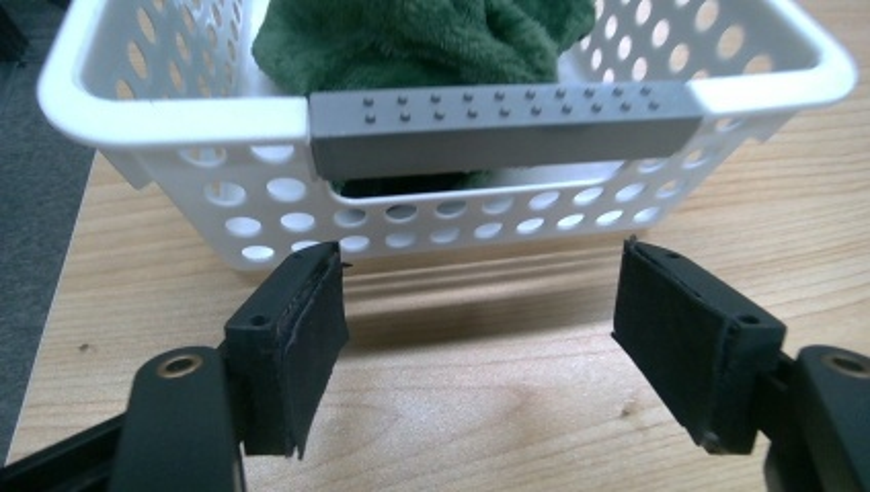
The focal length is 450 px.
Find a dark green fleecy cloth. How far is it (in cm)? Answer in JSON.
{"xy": [333, 46], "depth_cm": 14.8}
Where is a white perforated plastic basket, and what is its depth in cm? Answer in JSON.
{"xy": [185, 115], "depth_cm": 7.9}
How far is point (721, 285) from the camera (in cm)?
7.8
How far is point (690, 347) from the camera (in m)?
0.077
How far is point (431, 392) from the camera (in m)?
0.132
